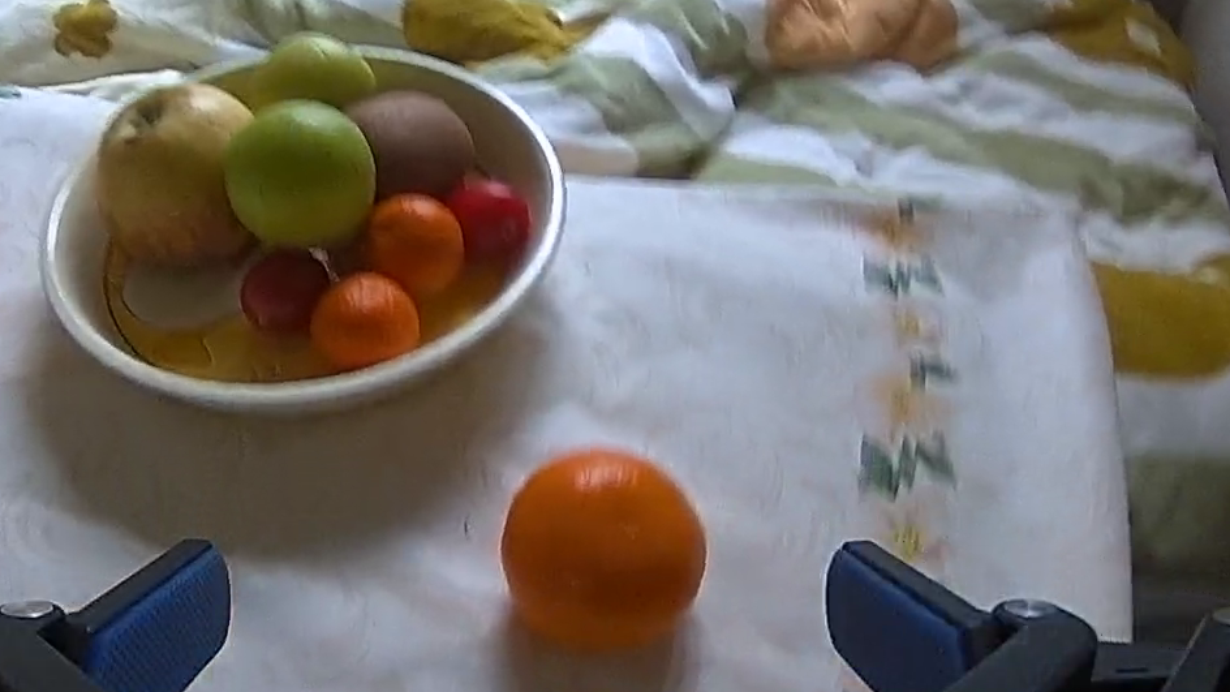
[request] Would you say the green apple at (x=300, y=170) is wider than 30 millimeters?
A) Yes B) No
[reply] A
